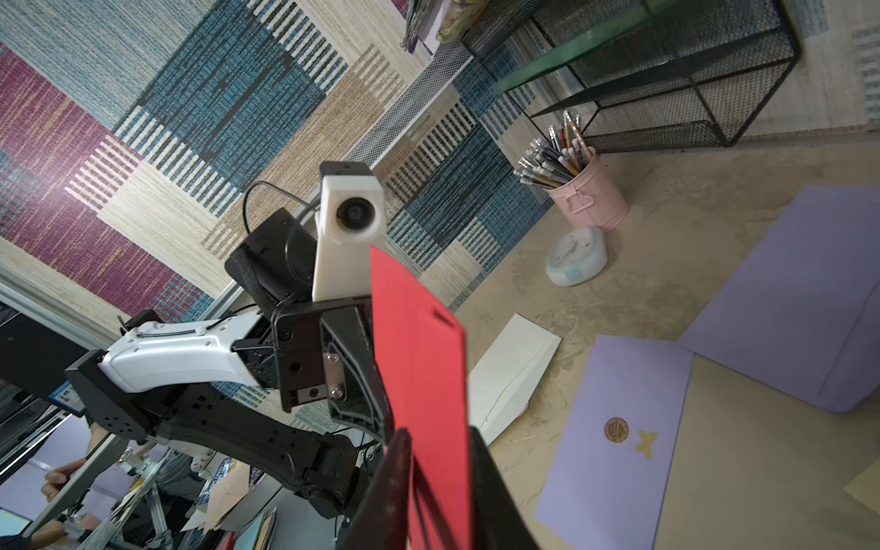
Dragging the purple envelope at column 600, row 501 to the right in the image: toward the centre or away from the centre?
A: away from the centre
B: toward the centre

A

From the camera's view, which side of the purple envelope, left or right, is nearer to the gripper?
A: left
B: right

A

